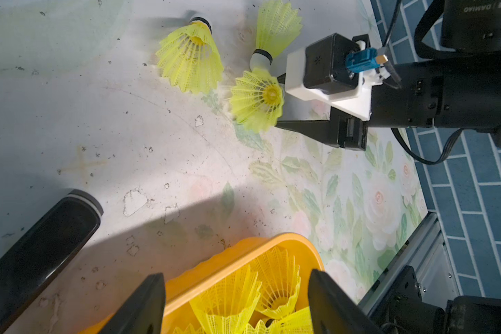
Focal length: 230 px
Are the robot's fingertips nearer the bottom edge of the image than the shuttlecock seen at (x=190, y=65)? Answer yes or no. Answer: yes
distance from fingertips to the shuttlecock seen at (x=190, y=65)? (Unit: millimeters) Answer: about 194 millimetres
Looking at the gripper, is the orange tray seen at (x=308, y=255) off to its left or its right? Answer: right
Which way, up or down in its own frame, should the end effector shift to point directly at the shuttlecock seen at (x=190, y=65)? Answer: up
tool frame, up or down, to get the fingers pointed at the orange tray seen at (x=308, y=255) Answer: down
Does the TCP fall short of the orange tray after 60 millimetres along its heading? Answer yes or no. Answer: yes
